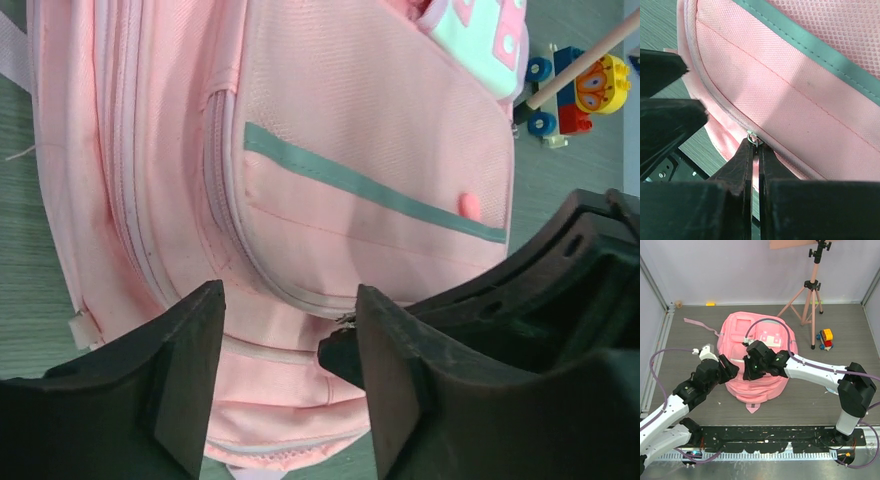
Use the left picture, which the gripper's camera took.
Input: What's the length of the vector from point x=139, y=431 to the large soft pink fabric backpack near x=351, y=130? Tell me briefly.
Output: Estimated: 16.7 centimetres.
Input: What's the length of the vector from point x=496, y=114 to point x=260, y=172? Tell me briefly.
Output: Estimated: 19.2 centimetres.
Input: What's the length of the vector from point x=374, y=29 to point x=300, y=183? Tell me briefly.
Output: Estimated: 9.1 centimetres.
